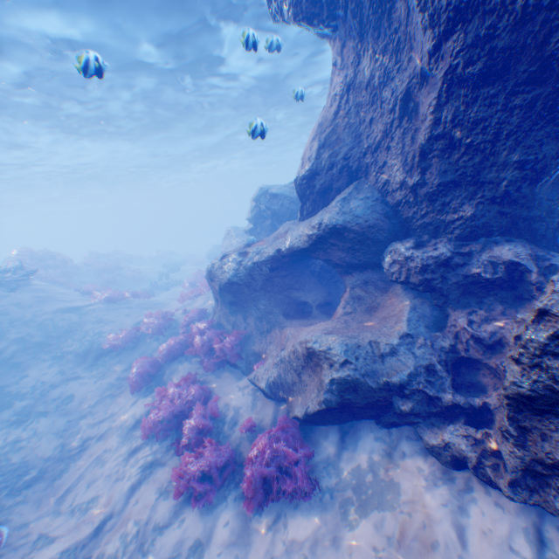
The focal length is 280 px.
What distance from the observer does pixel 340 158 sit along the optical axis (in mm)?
7391

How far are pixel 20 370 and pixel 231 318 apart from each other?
845 cm

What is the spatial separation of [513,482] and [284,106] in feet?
89.9

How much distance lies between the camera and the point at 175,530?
17.8 ft

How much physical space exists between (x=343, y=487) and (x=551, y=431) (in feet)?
11.4

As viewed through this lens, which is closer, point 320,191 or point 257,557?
point 257,557

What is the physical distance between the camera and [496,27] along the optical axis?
355 centimetres

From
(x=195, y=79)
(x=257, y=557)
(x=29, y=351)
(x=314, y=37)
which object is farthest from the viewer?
(x=195, y=79)

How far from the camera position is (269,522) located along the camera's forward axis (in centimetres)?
512

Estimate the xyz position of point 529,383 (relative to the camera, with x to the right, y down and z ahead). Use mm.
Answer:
(2775, 1158, 3100)

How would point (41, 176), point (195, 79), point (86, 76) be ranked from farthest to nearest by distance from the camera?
point (41, 176)
point (195, 79)
point (86, 76)

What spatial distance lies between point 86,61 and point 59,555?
943cm

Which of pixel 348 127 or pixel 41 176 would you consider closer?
pixel 348 127

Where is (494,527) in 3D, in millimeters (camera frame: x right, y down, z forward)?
(2810, 3232, 3648)

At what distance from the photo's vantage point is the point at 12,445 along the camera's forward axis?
26.2 ft

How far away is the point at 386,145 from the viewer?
6320 millimetres

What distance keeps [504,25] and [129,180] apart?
4944 cm

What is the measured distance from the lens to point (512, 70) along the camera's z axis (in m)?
3.80

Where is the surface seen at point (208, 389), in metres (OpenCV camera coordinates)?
(-2.16, 3.33, 8.48)

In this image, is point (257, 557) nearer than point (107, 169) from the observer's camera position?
Yes

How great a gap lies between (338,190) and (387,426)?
588cm

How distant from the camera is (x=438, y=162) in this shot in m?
5.18

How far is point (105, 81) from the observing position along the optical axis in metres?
15.9
